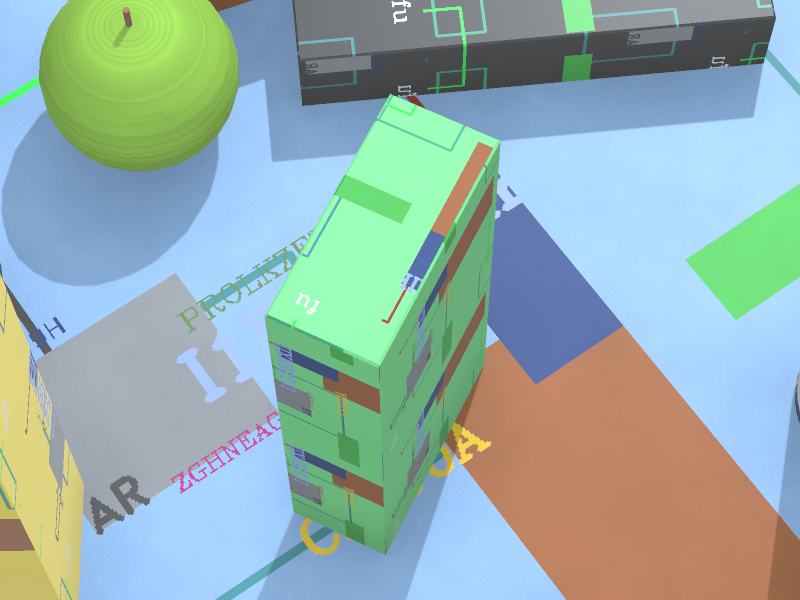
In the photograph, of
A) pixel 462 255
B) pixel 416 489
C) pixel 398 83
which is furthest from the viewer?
pixel 398 83

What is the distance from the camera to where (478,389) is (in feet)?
2.779

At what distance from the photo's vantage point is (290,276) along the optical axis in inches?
26.39

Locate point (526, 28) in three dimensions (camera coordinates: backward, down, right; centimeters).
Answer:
(-87.0, -10.5, 4.9)

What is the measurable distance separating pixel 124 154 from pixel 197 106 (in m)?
0.033

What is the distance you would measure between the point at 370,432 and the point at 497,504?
0.426ft

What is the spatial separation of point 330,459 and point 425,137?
0.411ft

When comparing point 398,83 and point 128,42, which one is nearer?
point 128,42

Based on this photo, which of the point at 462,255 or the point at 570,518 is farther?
the point at 570,518

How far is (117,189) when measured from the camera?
0.883 metres

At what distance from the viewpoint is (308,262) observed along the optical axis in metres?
0.672

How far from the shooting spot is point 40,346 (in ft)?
2.806

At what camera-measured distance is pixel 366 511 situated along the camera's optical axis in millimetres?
785

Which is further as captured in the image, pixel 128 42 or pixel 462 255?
pixel 128 42

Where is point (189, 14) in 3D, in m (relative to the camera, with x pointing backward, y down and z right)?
(-0.841, -0.107, -0.079)

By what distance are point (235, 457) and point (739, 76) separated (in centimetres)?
25.6

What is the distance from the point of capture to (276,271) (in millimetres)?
868

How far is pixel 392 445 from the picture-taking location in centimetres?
73.6

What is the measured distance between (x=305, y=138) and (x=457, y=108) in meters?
0.062

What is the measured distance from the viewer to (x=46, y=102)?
85.2cm

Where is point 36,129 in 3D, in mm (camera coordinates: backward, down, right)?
(-894, -68, -145)

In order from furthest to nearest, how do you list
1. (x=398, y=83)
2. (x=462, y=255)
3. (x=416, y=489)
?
(x=398, y=83), (x=416, y=489), (x=462, y=255)

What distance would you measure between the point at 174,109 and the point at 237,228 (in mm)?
63
